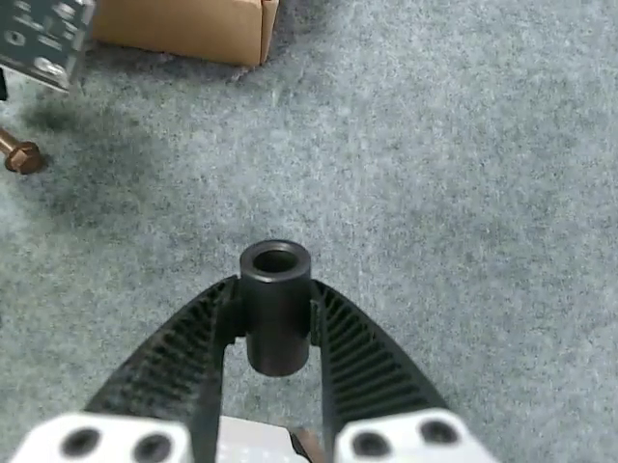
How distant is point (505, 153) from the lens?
295mm

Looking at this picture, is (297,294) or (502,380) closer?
(297,294)

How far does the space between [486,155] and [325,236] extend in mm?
122

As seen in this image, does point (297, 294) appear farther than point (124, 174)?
No

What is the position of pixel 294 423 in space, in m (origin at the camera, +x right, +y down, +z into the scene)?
(-0.005, 0.114, 0.254)

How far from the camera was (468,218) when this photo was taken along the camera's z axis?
28.6 centimetres

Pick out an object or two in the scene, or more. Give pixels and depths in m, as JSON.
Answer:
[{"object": "black sleeve", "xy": [275, 333], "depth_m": 0.125}]

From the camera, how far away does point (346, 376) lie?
0.313 ft

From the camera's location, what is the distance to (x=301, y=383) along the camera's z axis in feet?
0.846

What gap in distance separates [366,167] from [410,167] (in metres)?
0.030

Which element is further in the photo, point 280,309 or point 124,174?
point 124,174

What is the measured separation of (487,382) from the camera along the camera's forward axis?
271 millimetres

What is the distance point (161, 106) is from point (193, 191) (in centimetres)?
5.8

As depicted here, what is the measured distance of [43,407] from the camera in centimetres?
24.7

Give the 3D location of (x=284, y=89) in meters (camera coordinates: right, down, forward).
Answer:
(-0.012, -0.089, 0.285)

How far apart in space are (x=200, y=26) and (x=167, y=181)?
91mm

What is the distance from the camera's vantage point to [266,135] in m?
0.279

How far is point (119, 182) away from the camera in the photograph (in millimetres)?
267
